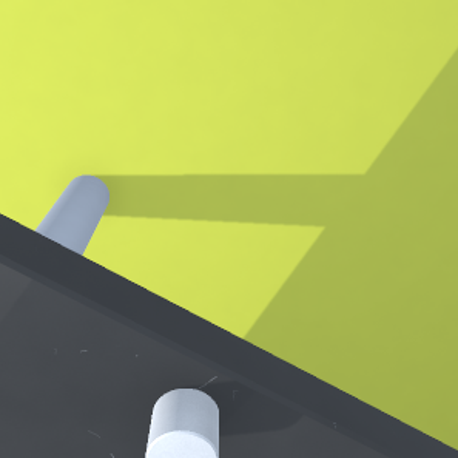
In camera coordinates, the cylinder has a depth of eight inches.
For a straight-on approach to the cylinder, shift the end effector one inch to the left and four inches down.
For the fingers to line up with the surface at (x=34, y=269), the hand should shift three inches to the left.
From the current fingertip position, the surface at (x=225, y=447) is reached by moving zero inches to the left, five inches down and four inches forward.
